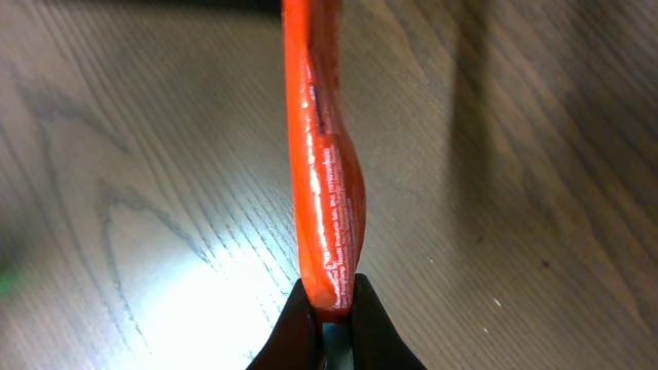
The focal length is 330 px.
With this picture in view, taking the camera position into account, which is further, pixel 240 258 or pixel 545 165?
pixel 240 258

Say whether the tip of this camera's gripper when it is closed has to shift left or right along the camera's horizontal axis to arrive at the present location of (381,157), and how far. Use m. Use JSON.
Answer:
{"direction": "right", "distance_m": 0.035}

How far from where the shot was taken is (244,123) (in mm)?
225

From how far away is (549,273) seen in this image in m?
0.193

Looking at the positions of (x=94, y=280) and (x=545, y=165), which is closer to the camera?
(x=545, y=165)

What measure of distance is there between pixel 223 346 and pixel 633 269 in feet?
0.827

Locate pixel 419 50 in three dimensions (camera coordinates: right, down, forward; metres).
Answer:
(0.059, -0.083, 0.209)

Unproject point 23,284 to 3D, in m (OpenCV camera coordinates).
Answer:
(-0.227, 0.076, 0.248)

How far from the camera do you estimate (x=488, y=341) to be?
197mm

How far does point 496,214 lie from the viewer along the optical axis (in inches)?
7.82

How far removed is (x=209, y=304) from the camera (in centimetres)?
22.5

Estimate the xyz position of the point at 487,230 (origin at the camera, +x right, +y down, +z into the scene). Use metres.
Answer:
(0.097, 0.028, 0.199)

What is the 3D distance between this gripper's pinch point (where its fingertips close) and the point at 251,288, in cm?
13.9

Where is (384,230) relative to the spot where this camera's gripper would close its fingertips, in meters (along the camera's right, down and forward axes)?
(0.036, -0.005, 0.114)

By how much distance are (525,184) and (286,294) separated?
16.2 cm

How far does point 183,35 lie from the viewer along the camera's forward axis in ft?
0.770

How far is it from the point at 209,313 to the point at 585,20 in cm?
29.8

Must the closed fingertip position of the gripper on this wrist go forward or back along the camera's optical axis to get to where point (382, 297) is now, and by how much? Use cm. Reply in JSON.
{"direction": "forward", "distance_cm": 11.3}

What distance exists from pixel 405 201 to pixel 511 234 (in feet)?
0.212

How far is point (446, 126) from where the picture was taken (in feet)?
0.672

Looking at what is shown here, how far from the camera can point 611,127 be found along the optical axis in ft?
0.625

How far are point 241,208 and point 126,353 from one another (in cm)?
13.3

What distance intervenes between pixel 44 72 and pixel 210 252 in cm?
19.0

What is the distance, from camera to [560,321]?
0.627ft
